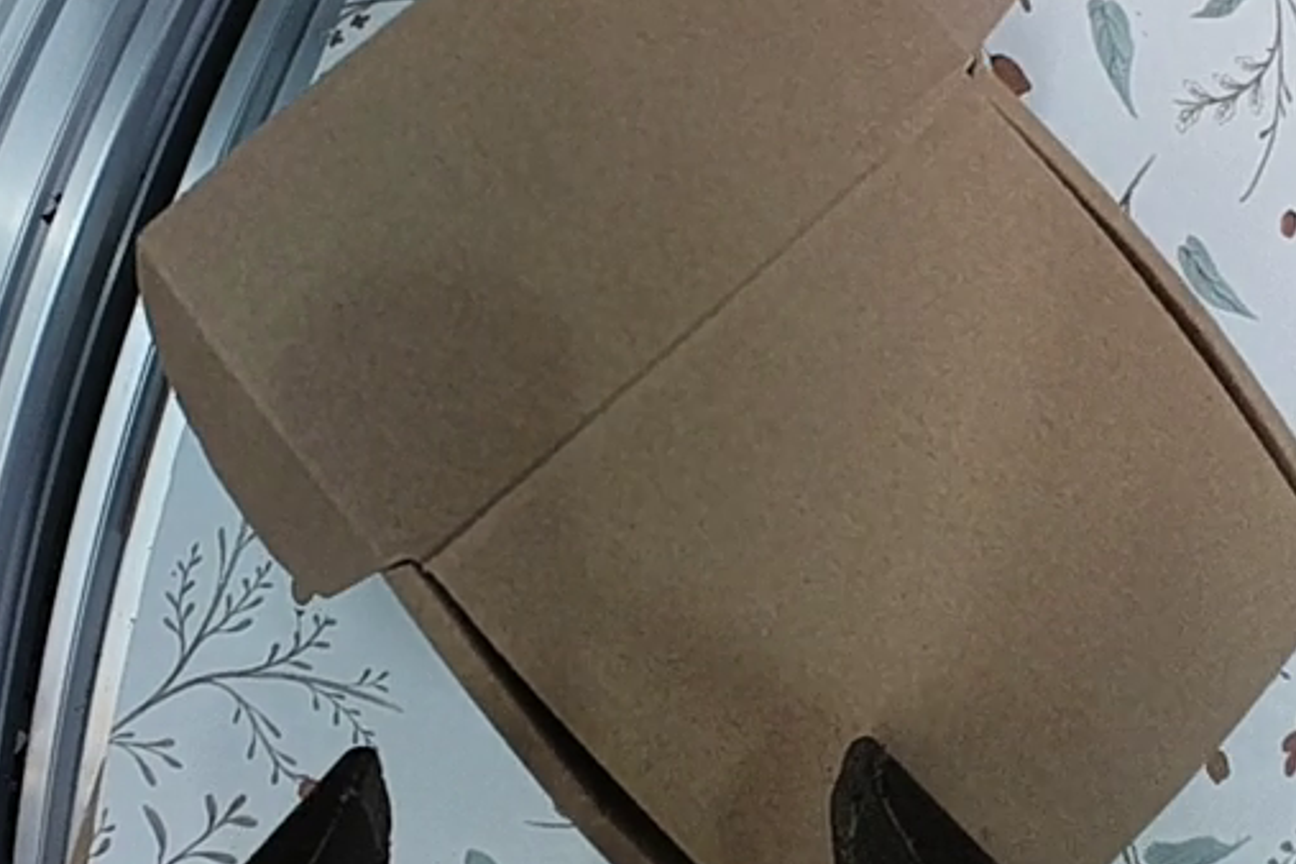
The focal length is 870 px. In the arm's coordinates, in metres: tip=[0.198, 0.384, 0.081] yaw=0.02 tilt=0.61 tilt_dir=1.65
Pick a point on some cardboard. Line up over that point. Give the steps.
Cardboard: pixel (752, 397)
Going straight down, the gripper lands at: (612, 766)
Offset right in the image: about 0.019 m
Offset up in the image: about 0.047 m
Image right, in the arm's axes = (cos(yaw), sin(yaw)) = (cos(0.02), sin(0.02)) = (1.000, 0.020)
Image up, in the arm's axes = (-sin(yaw), cos(yaw)) = (-0.020, 1.000)
Move = offset right * image right + offset up * image up = 0.019 * (1.000, 0.020) + 0.047 * (-0.020, 1.000) = (0.018, 0.047) m
New position = tip + move = (0.198, 0.384) + (0.018, 0.047) = (0.216, 0.431) m
Distance to move = sqrt(0.018^2 + 0.047^2) = 0.050 m
Lined up already (within 0.02 m)? 0.050 >= 0.02, so no
